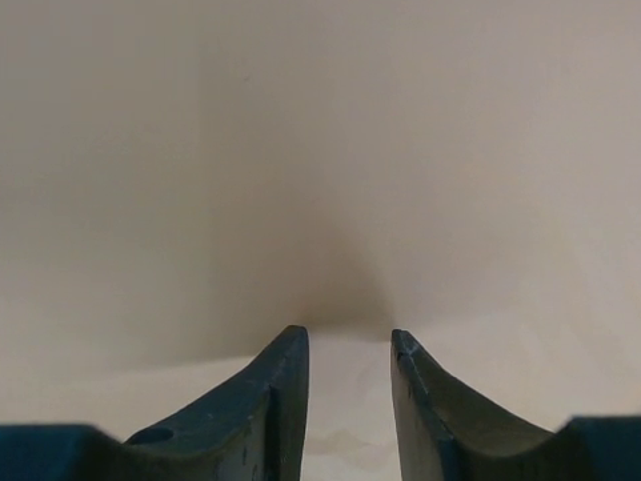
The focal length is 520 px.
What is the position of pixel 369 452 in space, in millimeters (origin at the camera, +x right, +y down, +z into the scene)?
(16, 68, 162)

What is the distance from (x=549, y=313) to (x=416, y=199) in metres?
0.06

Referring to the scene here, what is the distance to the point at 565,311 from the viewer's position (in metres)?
0.16

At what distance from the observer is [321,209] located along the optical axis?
14.1 centimetres

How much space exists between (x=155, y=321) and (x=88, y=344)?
0.061ft

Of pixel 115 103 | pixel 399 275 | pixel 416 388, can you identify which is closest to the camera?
pixel 416 388

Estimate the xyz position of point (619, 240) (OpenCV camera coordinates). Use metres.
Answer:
(0.091, 0.000, 0.155)

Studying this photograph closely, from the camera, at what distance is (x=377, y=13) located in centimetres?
13.1

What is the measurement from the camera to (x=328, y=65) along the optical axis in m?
0.13

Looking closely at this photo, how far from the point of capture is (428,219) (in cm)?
14.6

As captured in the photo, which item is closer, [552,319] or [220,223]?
[220,223]

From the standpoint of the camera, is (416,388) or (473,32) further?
(473,32)

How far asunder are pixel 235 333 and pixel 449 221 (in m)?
0.07

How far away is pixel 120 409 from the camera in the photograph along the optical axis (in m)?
0.15

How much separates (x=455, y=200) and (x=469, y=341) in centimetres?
4.5

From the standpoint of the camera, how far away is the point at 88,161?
131 mm

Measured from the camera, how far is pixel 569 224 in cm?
15.2

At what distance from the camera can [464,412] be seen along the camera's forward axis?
82mm

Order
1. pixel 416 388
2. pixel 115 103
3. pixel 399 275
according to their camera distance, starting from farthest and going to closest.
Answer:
pixel 399 275, pixel 115 103, pixel 416 388

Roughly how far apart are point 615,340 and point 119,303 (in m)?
0.15

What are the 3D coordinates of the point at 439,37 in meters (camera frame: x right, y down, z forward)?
(0.030, -0.052, 0.135)

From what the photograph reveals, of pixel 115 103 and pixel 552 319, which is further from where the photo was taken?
pixel 552 319

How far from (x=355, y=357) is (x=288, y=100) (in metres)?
0.07
